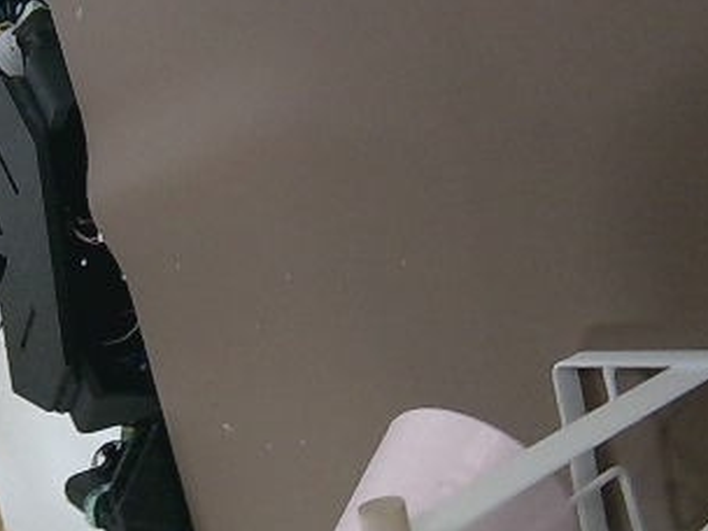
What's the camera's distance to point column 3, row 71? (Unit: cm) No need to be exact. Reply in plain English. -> The range from the camera to point column 3, row 71 is 81 cm.
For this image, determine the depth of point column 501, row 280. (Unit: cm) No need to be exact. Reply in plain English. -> Judging by eye, point column 501, row 280 is 48 cm from the camera.
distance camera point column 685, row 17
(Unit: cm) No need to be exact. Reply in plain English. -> The range from the camera to point column 685, row 17 is 38 cm.
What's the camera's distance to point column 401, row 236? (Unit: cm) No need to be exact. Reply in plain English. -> Relative to the camera, point column 401, row 236 sits at a depth of 51 cm.
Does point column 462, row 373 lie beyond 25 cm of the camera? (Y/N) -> Y.
